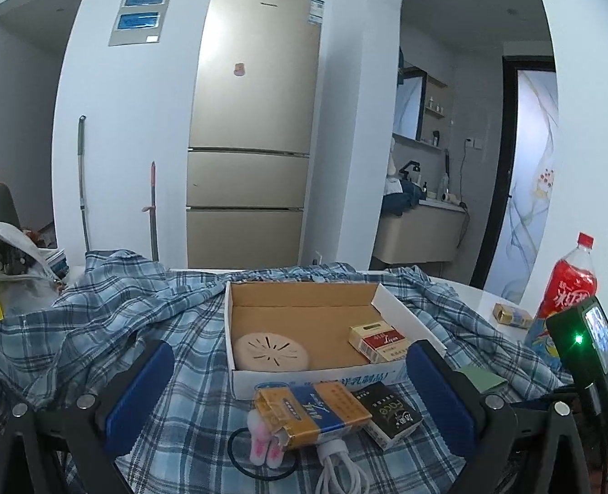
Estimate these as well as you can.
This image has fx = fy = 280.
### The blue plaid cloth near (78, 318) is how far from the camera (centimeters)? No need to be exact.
About 25 centimeters

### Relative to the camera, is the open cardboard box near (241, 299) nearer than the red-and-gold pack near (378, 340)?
No

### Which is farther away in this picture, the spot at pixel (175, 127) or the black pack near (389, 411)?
The spot at pixel (175, 127)

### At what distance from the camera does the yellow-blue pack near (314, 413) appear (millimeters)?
About 183 millimeters

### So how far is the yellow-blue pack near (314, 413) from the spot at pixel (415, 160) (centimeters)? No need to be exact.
About 215 centimeters

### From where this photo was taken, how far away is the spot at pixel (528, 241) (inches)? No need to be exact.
About 58 inches

